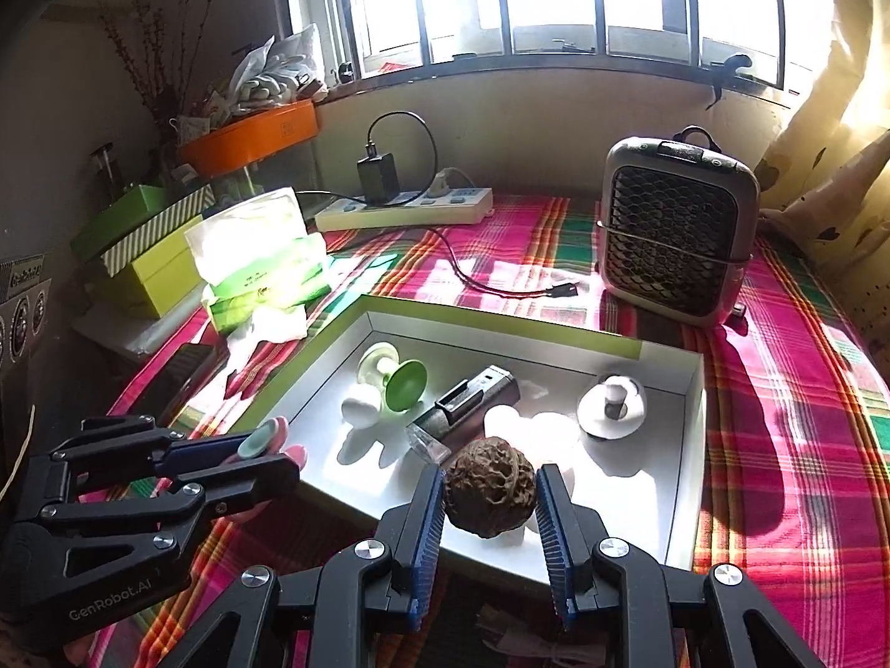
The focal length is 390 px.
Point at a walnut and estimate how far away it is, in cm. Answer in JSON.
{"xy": [490, 496], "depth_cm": 10.4}
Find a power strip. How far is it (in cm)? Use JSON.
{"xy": [463, 206], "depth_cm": 42.8}
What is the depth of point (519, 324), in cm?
23.6
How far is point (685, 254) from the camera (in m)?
0.231
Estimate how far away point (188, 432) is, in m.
0.238
